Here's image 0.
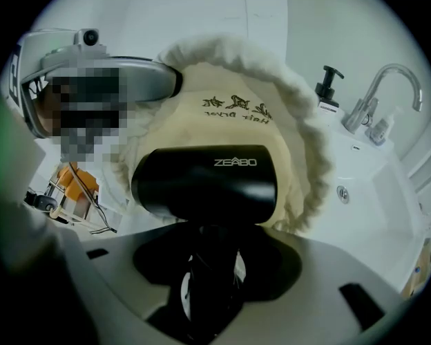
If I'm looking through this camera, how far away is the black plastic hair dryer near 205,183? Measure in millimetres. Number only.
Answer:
79
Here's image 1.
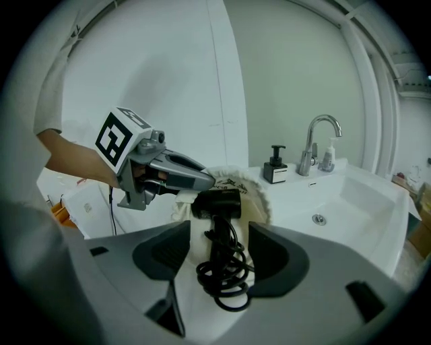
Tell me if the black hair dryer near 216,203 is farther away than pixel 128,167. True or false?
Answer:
True.
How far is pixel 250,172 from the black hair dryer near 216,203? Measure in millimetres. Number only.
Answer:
267
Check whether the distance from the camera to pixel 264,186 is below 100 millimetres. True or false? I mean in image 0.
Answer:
True.
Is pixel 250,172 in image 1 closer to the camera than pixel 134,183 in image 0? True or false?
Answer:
False.
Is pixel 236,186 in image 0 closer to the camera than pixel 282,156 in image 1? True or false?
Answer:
True.
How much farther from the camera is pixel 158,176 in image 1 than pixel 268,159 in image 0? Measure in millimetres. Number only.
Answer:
58
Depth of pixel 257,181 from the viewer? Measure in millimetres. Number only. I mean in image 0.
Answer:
75
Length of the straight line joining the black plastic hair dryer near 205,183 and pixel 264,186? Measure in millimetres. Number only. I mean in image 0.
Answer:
45
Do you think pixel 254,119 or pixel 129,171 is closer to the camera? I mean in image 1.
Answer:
pixel 129,171
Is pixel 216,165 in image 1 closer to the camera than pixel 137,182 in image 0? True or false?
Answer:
False.
